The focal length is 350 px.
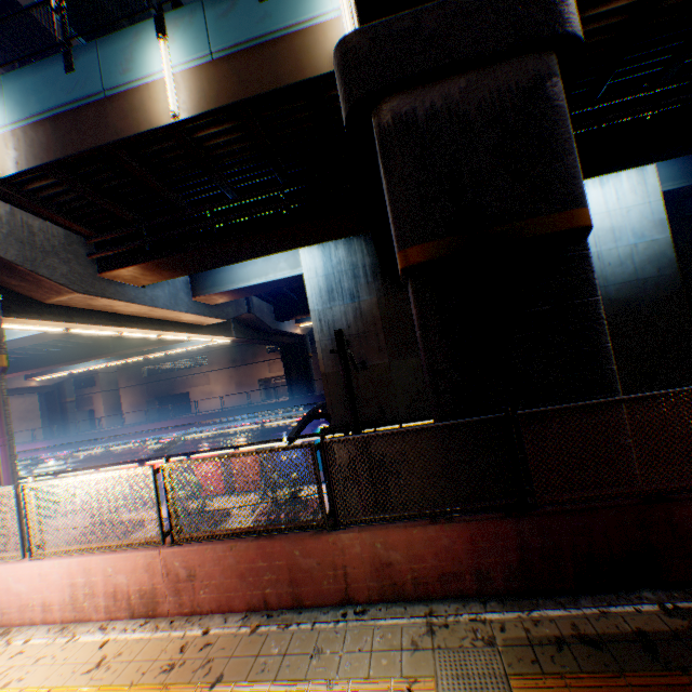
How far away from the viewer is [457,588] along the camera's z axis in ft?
14.5

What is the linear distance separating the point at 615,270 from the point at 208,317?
19.1m

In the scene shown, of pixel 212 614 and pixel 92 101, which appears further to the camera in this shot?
pixel 92 101

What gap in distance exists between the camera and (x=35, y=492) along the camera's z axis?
18.0 feet

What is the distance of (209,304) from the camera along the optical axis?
18875mm

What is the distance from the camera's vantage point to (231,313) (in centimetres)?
2128

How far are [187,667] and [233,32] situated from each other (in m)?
11.3

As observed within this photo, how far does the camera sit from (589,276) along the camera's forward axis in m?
5.79

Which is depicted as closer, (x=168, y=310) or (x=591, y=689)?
(x=591, y=689)

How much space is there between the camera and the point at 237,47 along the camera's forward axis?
7.65 m

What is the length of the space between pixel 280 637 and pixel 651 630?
410cm

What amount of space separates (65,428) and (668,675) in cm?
5620

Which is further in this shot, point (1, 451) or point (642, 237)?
point (642, 237)

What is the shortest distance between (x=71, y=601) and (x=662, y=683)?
7.48 m

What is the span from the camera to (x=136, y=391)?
54.7 m

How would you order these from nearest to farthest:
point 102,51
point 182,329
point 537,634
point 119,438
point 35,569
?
point 537,634 → point 35,569 → point 102,51 → point 182,329 → point 119,438

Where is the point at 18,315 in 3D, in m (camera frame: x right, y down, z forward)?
(-10.07, -0.95, 10.65)

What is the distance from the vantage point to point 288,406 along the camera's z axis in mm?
28922

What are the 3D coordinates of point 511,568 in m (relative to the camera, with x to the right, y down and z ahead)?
(2.08, 2.78, 4.33)

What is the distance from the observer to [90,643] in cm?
487

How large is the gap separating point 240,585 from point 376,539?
83.0 inches

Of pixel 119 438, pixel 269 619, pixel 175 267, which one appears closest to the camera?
pixel 269 619

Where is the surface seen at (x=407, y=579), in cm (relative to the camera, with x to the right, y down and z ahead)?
(80, 306, 454)
